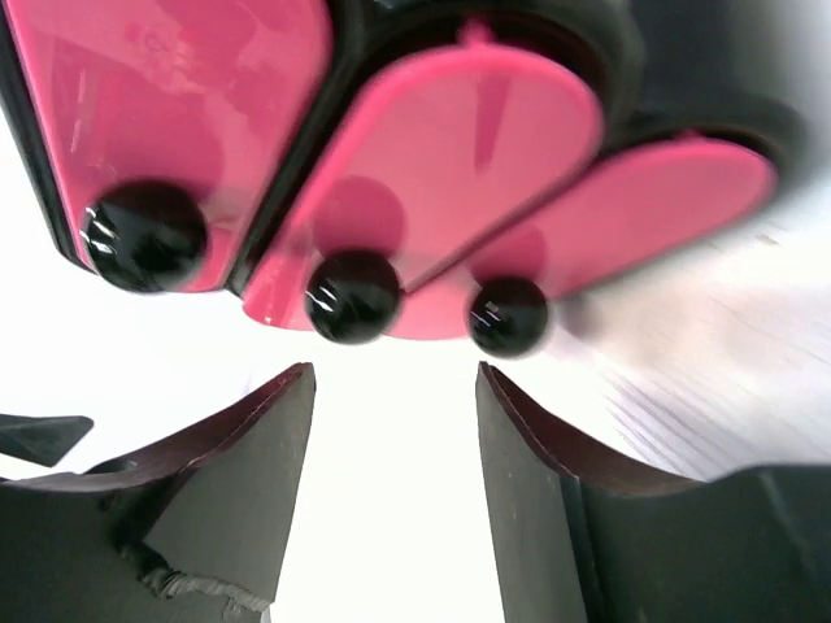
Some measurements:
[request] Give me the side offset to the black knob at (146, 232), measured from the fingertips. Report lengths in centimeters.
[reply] 5.9cm to the left, more or less.
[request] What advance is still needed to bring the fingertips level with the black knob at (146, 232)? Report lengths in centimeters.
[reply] That'd be 1.1cm.
